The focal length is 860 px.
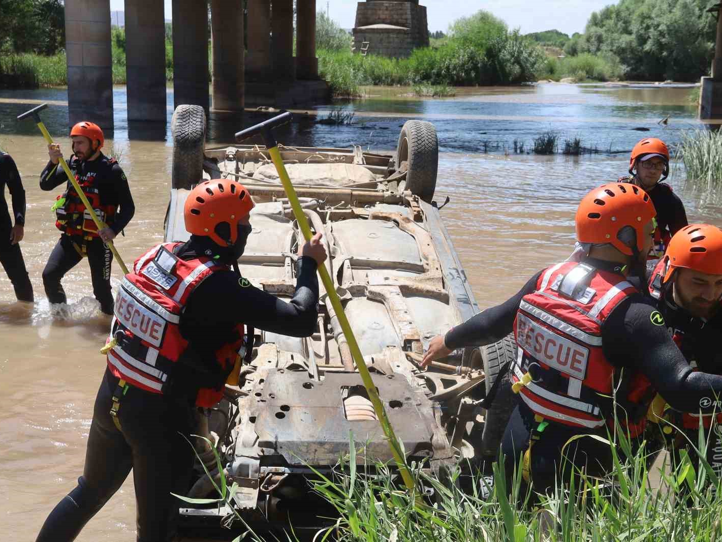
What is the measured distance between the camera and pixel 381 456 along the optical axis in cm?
357

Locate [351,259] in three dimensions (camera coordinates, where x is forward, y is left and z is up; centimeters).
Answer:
(591, 7, 8)

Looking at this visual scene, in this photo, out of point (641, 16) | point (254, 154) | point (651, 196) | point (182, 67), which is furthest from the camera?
point (641, 16)

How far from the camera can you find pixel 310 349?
4615 mm

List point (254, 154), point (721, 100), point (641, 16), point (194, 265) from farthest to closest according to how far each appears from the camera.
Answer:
point (641, 16), point (721, 100), point (254, 154), point (194, 265)

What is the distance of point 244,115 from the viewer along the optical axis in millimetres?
28368

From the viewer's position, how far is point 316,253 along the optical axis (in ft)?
11.0

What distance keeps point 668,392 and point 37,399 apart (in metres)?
4.30

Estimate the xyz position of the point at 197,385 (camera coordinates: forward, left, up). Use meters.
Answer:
(3.29, 0.62, -0.44)

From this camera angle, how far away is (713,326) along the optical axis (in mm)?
3115

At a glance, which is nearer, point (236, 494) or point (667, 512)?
point (667, 512)

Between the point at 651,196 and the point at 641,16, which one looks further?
the point at 641,16

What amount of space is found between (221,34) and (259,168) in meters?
21.6

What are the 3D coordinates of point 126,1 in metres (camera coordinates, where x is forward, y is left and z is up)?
(21.65, 5.87, 6.75)

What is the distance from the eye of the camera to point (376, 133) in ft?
76.8

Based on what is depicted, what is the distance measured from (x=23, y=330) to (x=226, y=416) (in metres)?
3.35

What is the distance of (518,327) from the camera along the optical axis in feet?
10.1

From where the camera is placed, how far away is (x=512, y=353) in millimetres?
4203

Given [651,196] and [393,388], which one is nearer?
[393,388]

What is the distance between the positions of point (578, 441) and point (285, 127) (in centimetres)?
2260

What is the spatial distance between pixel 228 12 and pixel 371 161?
67.8 feet

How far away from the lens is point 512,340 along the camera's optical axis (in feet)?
14.2

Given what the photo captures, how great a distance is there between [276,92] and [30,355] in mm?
28533
